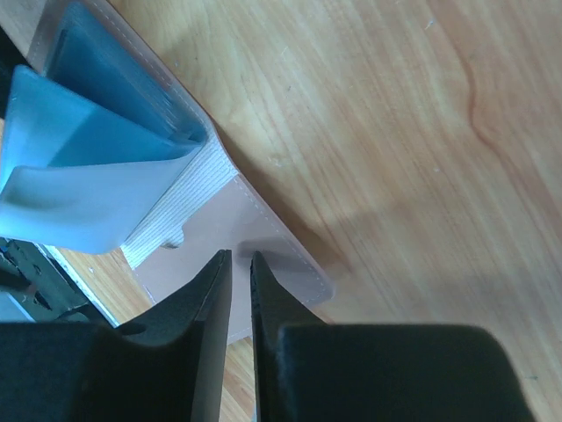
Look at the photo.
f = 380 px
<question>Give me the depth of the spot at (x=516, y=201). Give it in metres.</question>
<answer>0.11</answer>
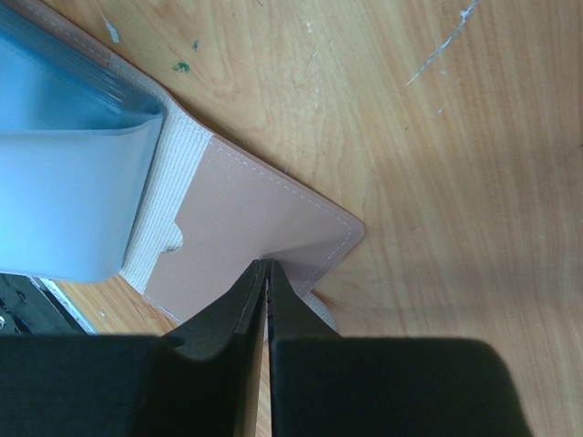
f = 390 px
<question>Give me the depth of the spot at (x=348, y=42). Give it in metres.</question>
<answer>0.10</answer>
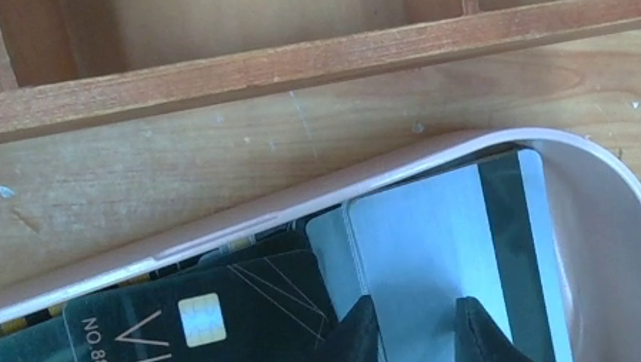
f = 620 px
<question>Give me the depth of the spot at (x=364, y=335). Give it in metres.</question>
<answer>0.12</answer>
